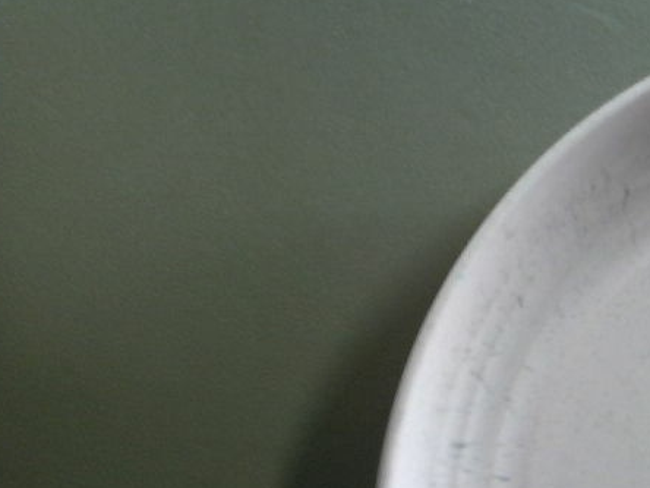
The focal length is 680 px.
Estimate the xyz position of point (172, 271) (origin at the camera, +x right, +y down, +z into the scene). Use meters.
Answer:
(-0.036, 0.007, 0.164)

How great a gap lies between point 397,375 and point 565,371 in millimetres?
40

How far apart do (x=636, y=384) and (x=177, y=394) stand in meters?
0.11

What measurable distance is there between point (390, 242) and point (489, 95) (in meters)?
0.04

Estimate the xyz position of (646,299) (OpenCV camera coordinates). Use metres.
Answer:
(0.078, 0.013, 0.160)

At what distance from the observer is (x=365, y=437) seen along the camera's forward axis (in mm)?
164

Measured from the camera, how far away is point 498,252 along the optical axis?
149mm

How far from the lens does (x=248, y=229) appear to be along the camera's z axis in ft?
0.54

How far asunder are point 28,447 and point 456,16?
0.476 feet

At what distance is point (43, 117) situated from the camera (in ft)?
0.54

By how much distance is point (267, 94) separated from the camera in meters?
0.17

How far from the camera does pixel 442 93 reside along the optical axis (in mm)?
169

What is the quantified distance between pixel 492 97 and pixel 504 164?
0.02 meters

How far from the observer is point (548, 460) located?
157mm

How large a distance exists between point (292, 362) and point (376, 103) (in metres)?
0.07

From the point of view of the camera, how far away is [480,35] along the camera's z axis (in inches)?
6.69

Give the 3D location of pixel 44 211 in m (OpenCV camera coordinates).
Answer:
(-0.065, -0.007, 0.164)

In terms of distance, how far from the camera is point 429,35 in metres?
0.17
